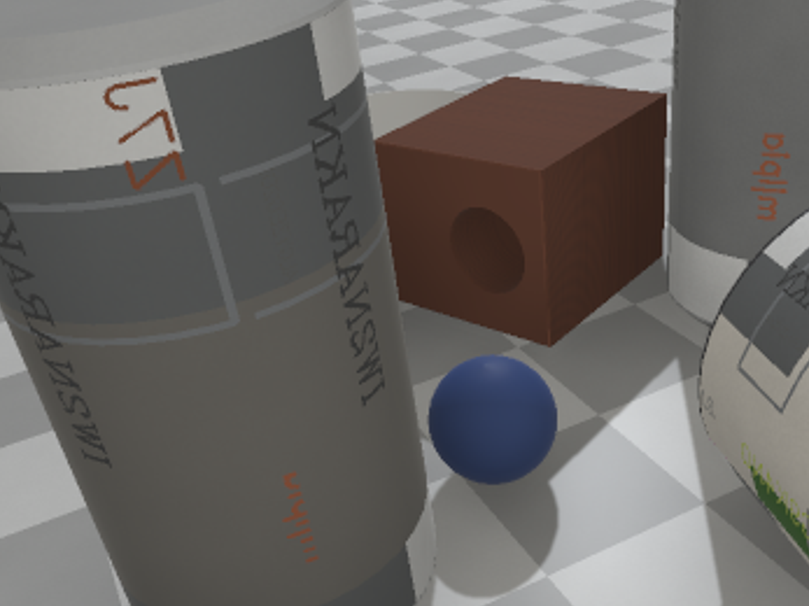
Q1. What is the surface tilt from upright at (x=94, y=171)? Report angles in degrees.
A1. 0°

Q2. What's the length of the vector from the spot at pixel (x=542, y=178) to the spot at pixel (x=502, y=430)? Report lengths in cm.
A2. 7.6 centimetres

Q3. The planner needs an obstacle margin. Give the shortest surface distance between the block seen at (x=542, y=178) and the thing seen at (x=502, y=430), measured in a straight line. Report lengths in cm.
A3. 4.2 centimetres

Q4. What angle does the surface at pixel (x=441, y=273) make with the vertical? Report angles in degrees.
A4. 0°

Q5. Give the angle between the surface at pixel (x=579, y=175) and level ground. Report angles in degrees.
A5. 90°

